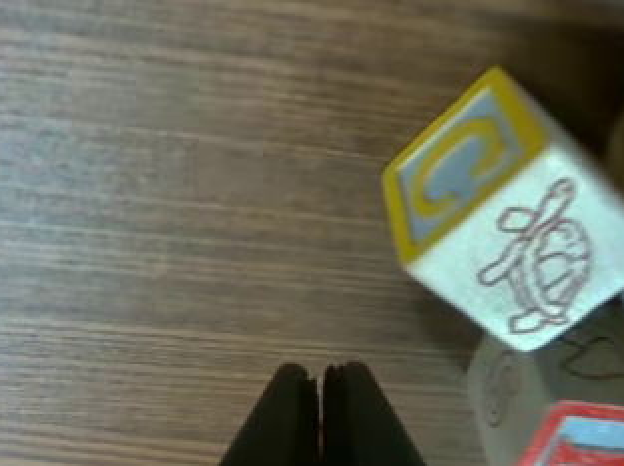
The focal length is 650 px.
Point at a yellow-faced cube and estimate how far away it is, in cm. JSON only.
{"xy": [523, 239], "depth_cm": 9.6}
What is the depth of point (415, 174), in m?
0.111
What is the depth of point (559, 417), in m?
0.119
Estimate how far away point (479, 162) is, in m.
0.100
